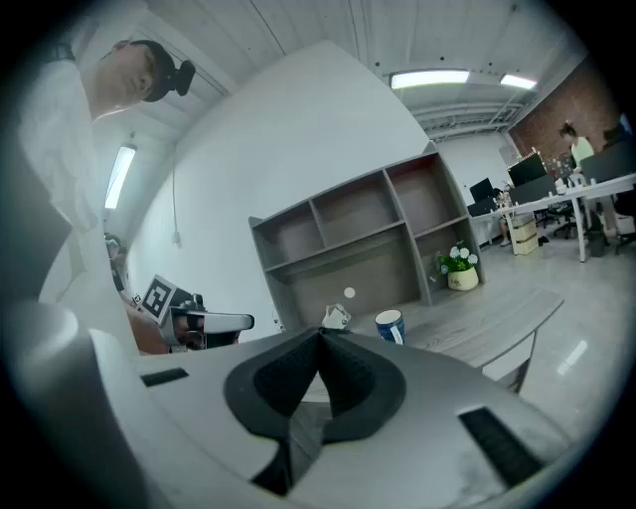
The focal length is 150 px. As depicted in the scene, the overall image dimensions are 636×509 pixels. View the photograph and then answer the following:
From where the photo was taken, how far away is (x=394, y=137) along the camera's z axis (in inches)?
23.48

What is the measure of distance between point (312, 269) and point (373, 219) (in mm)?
377

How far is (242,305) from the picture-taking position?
881 millimetres

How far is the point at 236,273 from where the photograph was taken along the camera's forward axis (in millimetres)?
883

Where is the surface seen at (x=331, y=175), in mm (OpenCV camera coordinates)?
(61, -376, 694)

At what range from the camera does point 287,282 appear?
77.6cm

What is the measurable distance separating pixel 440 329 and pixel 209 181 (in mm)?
1562

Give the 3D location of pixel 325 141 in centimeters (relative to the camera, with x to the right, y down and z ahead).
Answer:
(3.3, -58.5, 69.2)

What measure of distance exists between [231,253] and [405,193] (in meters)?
1.045

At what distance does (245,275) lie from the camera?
0.860 m

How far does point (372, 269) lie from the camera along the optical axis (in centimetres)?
66.1

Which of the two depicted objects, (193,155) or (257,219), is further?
(193,155)

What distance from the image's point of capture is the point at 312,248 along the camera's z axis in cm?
73.3

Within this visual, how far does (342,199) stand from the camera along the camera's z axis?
2.228 feet

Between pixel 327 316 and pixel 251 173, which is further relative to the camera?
pixel 251 173

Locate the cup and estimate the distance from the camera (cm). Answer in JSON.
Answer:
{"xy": [390, 324], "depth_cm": 35.1}

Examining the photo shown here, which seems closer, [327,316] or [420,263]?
[420,263]

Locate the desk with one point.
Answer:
[487, 324]

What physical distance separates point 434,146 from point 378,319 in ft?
2.234
